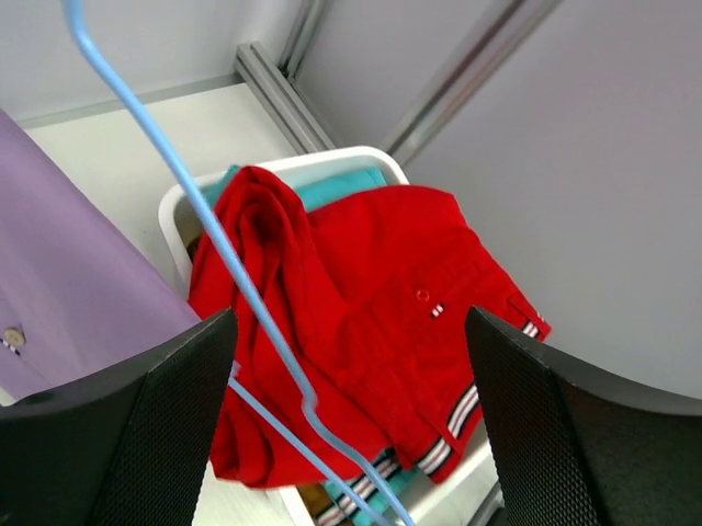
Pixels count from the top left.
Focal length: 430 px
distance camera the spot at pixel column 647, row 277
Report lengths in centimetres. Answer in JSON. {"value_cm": 50.8}
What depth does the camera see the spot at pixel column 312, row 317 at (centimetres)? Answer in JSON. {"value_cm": 37.1}
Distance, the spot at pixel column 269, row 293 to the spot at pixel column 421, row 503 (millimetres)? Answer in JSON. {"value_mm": 214}
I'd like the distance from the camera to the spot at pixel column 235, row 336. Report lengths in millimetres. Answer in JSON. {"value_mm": 148}
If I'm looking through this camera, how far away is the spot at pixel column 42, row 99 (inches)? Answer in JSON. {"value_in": 19.7}
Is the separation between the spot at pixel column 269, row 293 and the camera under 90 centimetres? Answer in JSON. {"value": true}
